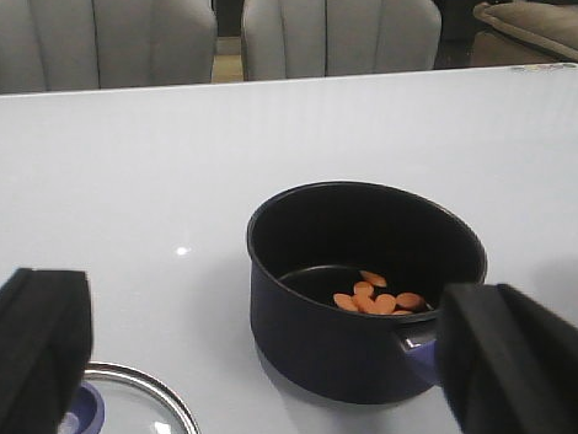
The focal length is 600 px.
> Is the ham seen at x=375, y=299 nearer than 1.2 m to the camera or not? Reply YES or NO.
YES
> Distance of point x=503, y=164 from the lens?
0.768 m
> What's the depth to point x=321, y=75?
1.308 m
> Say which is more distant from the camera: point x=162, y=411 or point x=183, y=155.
point x=183, y=155
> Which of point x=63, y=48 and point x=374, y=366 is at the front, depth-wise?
point x=374, y=366
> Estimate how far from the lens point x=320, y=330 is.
0.392 m
